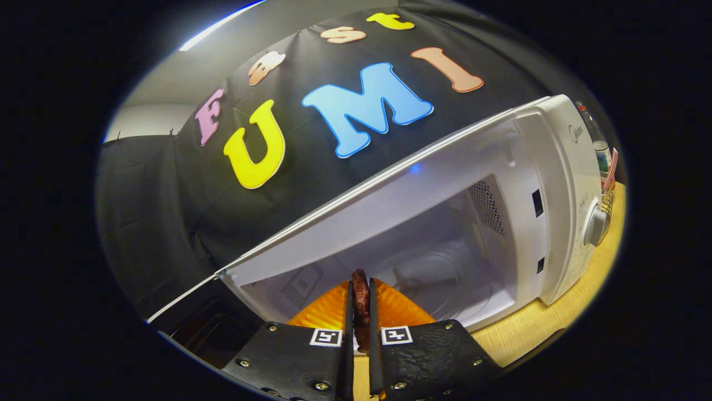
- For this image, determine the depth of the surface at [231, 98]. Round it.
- 0.53 metres
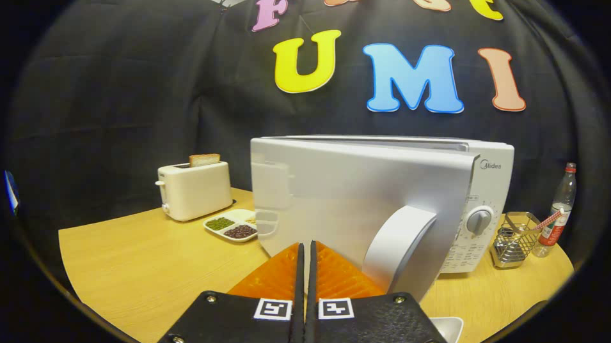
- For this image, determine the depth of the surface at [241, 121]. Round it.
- 0.86 metres
